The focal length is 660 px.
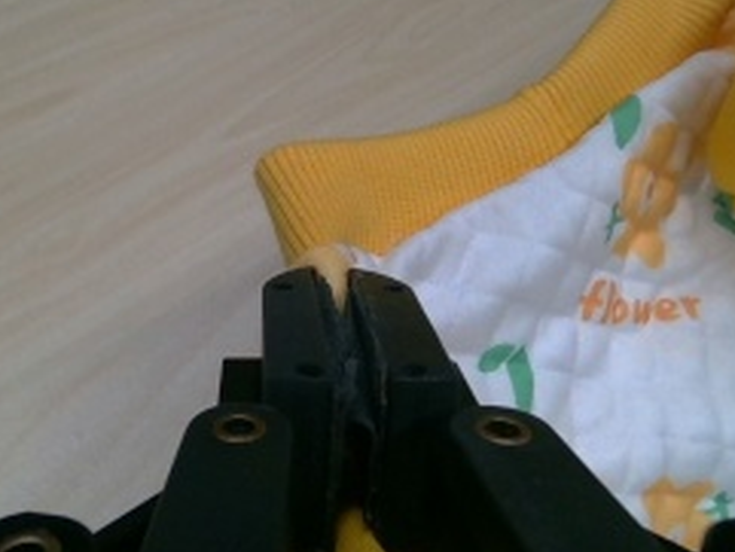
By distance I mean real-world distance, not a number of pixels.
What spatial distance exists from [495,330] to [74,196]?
0.175 metres

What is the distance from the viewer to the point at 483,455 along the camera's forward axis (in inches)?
2.70

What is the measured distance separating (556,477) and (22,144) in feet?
0.780

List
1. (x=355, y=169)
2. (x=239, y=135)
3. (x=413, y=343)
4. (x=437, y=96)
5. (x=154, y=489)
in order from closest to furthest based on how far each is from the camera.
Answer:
(x=413, y=343), (x=355, y=169), (x=154, y=489), (x=239, y=135), (x=437, y=96)

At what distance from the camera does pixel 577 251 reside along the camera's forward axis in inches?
4.84

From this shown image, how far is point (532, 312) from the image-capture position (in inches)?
4.71

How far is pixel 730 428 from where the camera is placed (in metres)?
0.131

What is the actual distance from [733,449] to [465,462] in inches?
3.34

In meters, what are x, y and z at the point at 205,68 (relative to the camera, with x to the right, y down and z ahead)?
(-0.068, -0.087, 0.272)

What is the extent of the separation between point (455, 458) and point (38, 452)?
0.511 feet

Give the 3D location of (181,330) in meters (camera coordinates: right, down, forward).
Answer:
(-0.061, 0.018, 0.209)

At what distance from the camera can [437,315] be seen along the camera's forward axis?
0.109 meters

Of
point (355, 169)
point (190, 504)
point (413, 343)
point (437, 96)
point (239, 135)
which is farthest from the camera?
point (437, 96)

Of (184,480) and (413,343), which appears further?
(413,343)

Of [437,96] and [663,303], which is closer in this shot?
[663,303]

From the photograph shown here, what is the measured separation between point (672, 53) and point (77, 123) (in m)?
0.203

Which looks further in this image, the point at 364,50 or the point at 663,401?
the point at 364,50

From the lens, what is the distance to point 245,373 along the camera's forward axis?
8.8cm

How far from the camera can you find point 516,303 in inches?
4.60

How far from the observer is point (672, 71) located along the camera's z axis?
13.6 centimetres

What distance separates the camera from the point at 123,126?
24.9cm

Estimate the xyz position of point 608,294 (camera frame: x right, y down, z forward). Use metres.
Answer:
(0.044, 0.004, 0.130)

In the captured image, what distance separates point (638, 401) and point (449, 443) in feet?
0.224
